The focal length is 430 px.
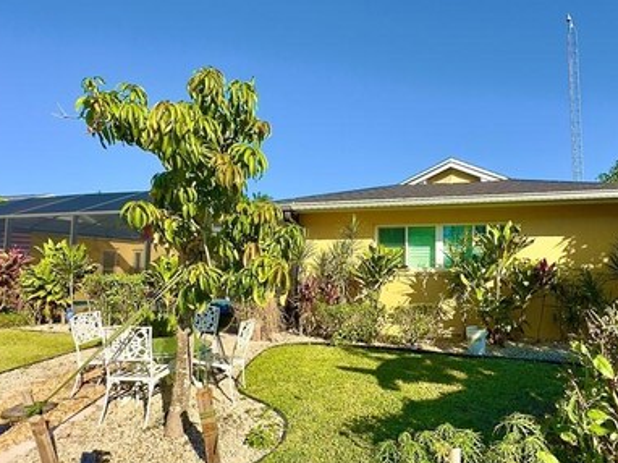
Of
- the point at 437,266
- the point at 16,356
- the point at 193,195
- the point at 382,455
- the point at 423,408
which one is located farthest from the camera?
the point at 437,266

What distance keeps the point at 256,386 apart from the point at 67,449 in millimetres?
2803

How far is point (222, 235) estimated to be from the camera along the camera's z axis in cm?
529

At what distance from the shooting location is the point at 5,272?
15009mm

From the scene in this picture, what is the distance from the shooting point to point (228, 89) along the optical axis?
5.16 m

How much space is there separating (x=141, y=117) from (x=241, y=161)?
105 cm

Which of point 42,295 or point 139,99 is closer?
point 139,99

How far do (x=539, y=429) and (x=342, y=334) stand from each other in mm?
8813

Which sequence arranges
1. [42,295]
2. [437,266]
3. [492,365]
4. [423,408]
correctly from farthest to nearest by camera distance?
[42,295]
[437,266]
[492,365]
[423,408]

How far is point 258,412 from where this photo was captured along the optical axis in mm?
6205

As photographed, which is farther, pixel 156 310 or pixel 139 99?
pixel 156 310

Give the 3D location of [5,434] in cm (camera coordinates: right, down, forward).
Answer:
(-387, 265, 609)

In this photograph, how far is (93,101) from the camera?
15.4ft

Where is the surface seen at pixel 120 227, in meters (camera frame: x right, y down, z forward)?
(-5.98, -0.09, 14.99)

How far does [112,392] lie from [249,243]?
154 inches

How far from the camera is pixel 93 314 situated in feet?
26.9

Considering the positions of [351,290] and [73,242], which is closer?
[351,290]

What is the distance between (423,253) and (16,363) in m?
9.79

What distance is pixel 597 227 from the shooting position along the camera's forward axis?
412 inches

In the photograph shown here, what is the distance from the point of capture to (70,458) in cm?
512

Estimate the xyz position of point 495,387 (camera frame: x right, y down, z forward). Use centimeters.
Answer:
(308, 257, 666)

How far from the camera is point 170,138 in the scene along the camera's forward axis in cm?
465

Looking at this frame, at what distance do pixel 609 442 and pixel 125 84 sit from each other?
5.23 meters
